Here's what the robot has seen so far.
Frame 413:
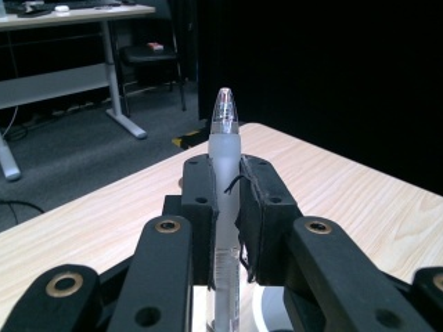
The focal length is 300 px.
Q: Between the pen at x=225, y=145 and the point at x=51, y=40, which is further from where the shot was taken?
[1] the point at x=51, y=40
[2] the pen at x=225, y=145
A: 1
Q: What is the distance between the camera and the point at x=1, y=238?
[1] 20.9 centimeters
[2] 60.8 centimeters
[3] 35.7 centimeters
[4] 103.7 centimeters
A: 3
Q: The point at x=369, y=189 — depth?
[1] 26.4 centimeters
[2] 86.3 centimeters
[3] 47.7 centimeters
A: 3
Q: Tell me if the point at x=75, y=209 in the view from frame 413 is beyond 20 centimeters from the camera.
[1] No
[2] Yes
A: 2
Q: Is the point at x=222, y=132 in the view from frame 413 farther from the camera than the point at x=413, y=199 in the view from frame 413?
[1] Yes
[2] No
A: 2
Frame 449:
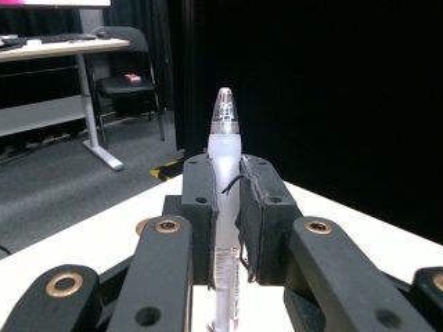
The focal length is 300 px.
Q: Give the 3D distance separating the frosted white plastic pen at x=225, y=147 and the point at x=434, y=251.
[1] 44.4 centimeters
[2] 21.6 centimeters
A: 1
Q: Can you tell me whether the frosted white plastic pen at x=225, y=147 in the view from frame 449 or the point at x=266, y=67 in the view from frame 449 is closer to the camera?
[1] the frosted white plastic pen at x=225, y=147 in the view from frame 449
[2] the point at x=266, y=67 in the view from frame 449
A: 1
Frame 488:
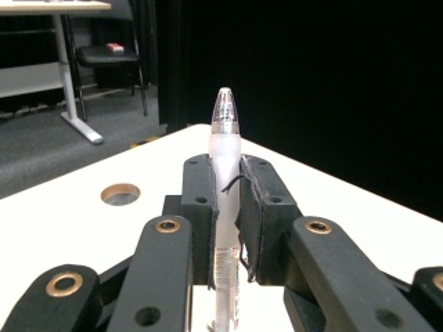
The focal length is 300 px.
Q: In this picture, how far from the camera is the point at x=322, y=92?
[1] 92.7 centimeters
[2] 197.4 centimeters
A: 1
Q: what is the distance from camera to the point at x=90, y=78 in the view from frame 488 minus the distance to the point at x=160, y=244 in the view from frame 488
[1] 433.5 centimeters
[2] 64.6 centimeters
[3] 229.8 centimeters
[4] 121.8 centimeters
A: 3
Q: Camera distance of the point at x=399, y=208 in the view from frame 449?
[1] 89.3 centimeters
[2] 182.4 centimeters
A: 1
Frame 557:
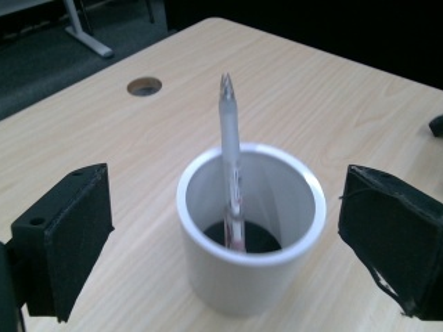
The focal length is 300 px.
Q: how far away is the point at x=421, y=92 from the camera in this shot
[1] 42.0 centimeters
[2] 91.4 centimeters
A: 1
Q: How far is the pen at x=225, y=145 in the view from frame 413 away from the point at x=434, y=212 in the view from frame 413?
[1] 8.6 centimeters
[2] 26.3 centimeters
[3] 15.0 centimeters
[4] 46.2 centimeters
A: 4
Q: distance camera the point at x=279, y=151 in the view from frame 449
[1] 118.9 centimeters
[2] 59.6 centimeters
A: 1
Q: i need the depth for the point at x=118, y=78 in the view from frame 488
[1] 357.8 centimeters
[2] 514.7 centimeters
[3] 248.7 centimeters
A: 3
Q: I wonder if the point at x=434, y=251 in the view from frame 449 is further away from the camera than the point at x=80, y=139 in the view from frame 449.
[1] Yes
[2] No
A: 2
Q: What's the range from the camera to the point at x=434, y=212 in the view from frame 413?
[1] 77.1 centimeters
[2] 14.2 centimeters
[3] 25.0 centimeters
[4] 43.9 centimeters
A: 4
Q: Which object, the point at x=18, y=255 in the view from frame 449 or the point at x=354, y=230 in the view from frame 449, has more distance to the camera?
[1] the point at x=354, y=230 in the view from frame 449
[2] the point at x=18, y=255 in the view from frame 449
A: 1
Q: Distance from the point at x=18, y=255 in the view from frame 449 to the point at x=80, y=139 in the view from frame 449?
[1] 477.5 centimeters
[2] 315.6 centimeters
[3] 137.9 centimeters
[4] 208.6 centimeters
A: 4
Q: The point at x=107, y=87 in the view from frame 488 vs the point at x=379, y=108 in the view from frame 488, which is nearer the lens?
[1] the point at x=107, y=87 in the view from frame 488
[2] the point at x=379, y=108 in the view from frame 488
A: 2
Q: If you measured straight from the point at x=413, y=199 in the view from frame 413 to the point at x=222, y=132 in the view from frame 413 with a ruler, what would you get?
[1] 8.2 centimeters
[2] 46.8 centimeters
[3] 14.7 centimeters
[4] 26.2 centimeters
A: 2
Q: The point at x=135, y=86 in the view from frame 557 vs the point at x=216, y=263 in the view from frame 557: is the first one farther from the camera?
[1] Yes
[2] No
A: 1
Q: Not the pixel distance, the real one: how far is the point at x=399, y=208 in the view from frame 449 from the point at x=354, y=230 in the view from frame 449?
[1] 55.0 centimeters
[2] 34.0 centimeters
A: 1
